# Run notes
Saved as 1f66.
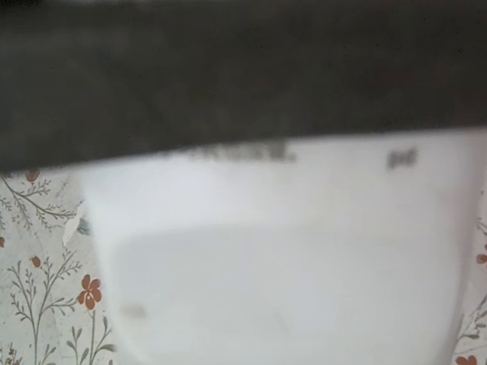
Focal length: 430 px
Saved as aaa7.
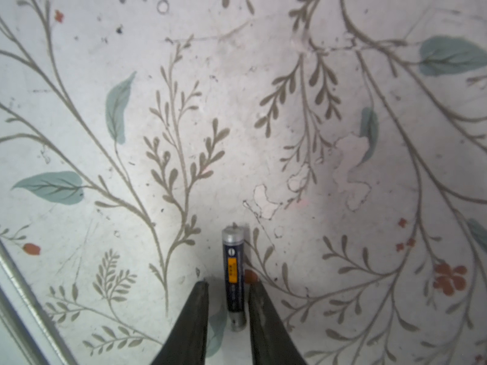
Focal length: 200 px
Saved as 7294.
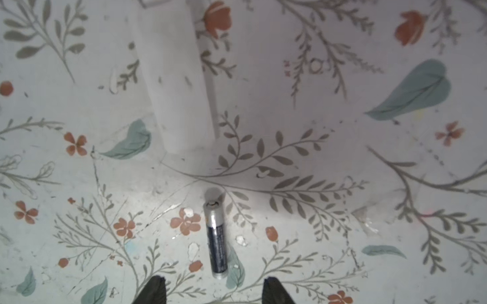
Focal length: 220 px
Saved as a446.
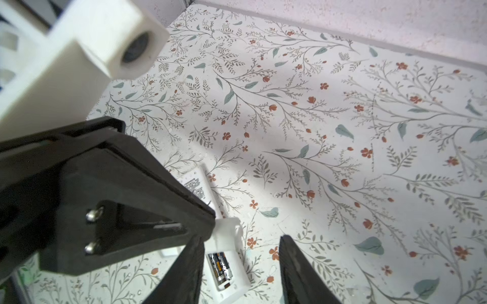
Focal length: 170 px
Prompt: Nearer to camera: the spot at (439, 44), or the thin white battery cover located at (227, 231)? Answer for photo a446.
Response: The thin white battery cover located at (227, 231).

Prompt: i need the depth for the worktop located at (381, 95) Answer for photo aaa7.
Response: 8.6 cm.

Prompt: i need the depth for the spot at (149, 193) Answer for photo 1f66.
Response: 4.5 cm.

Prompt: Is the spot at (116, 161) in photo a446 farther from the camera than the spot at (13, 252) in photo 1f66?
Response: Nope.

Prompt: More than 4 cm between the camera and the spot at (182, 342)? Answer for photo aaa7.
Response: Yep.

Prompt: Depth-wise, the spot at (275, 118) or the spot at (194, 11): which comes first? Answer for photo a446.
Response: The spot at (275, 118).

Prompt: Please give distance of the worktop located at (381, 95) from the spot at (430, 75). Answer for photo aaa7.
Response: 1.9 cm.

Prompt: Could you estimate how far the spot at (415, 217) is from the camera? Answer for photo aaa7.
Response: 9.5 cm.

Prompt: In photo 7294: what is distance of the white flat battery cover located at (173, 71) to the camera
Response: 9.1 cm.

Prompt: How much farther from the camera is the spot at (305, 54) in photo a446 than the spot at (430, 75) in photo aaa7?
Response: 29.3 cm.

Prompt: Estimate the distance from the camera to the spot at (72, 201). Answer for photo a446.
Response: 7.8 cm.

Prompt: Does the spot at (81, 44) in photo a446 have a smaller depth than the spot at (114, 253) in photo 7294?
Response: Yep.

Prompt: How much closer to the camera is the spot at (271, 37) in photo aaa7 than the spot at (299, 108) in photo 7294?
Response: 2.6 cm.

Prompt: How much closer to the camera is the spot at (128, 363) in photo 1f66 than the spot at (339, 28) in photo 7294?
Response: 4.7 cm.

